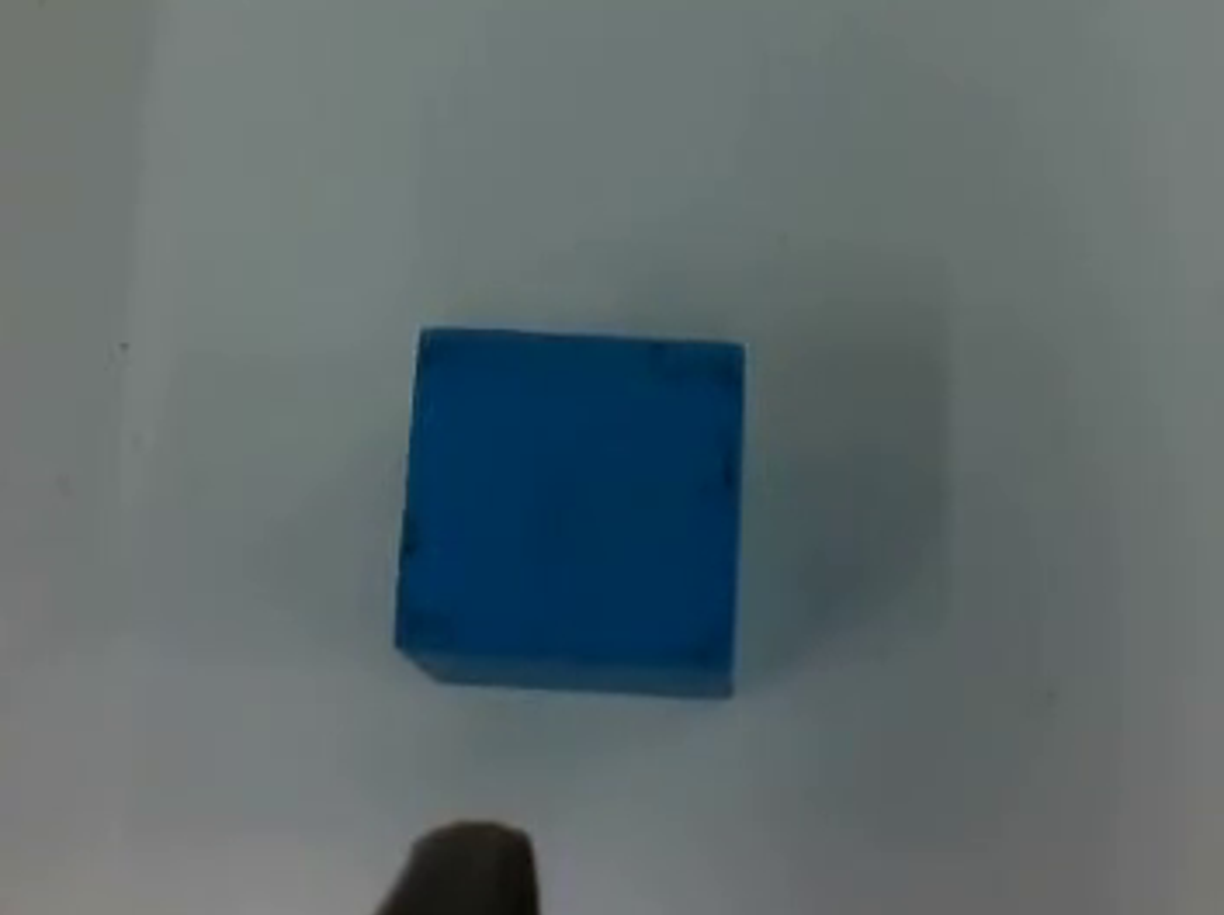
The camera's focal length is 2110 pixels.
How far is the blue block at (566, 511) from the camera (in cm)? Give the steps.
Physical size ≈ 4.9 cm
Edges: (406, 503), (735, 521)
Apparent size = √((735 - 406)² + (521 - 503)²) = 329 px
Depth = focal length × physical size / apparent size = 2110 × 4.9 / 329 = 31.4 cm
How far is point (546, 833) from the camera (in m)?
0.350
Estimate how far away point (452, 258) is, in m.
0.378
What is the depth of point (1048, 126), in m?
0.378
